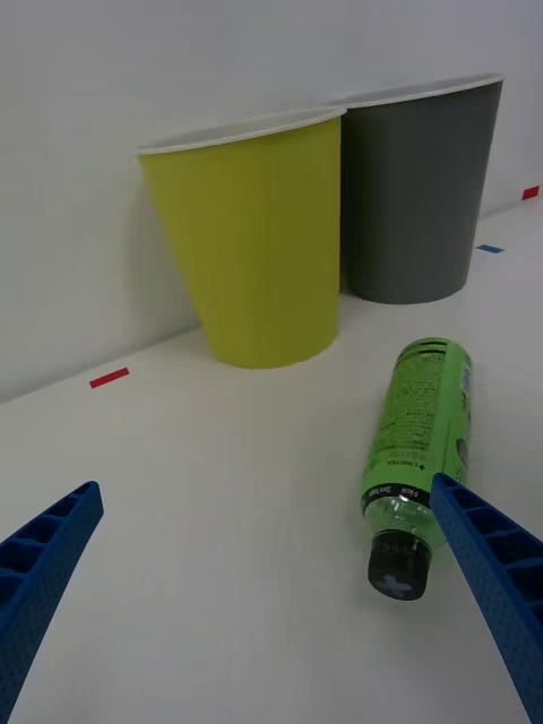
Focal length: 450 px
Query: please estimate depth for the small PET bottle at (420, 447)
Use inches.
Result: 10.5
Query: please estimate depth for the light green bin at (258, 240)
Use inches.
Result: 15.5
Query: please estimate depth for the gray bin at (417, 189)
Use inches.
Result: 18.4
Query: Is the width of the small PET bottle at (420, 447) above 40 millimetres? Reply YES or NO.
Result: YES.
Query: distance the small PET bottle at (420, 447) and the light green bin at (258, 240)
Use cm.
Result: 22.8
